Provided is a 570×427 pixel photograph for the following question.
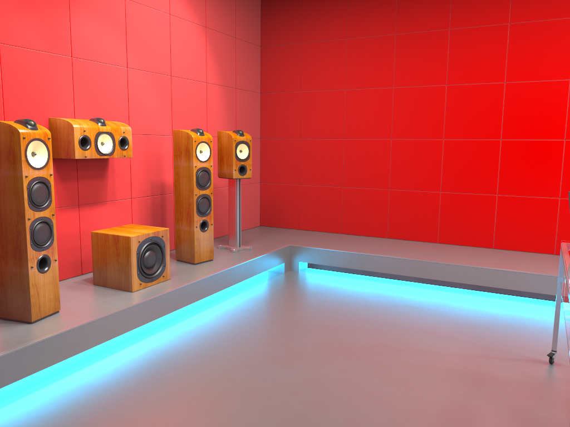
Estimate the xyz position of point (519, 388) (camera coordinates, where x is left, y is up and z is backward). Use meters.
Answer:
(-1.16, -0.87, -2.44)

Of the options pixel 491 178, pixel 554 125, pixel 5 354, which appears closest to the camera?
pixel 5 354

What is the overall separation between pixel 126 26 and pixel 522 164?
11.5 feet

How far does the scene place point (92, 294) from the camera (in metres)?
3.06

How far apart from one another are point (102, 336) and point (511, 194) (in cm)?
360

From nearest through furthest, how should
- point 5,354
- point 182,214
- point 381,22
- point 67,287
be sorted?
point 5,354, point 67,287, point 182,214, point 381,22

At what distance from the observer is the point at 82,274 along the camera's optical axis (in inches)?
138

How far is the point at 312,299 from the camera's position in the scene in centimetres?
381

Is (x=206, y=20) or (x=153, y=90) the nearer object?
(x=153, y=90)

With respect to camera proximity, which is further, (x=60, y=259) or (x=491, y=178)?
(x=491, y=178)

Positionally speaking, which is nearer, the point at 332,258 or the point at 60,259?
the point at 60,259

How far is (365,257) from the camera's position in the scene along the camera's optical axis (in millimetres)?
4304

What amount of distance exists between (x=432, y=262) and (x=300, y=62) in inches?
100

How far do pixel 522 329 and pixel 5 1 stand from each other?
3.77 metres

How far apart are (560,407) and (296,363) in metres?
1.28

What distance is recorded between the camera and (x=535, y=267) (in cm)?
389

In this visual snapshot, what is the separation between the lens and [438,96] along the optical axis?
15.2ft

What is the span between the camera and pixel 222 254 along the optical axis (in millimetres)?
4198

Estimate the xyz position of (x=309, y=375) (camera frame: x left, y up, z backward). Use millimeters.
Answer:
(-128, -841, -2559)

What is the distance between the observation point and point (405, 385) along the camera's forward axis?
2468 mm

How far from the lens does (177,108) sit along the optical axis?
169 inches

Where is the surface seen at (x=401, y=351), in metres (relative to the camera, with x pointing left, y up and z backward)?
(-0.68, -0.80, -2.88)

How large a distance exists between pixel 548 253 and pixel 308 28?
3198mm
